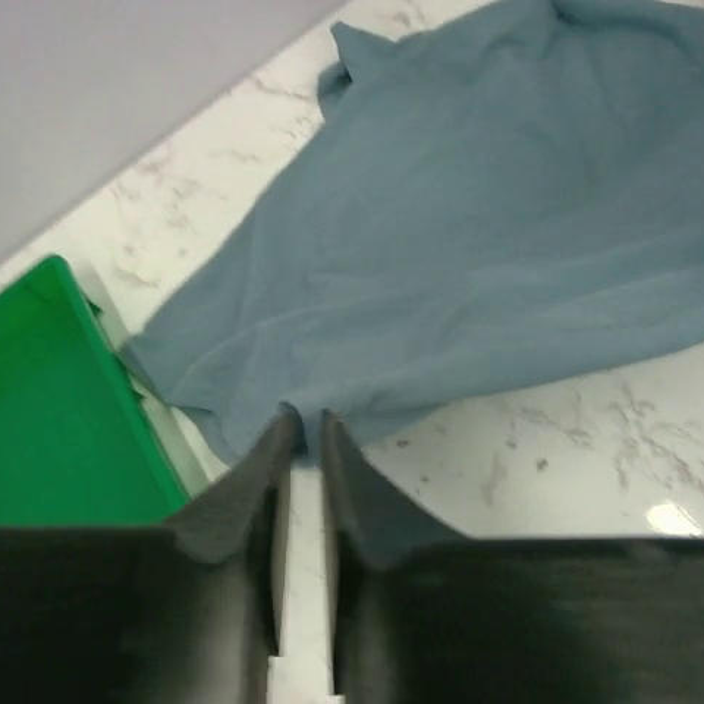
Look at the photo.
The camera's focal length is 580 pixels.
How far away along the pointing direction is the cloth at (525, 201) from the gripper fingertips?
A: 35 centimetres
B: 22 centimetres
A: 35 centimetres
Looking at the gripper, is the cloth off to its left or its right?
A: left
B: right
B: right
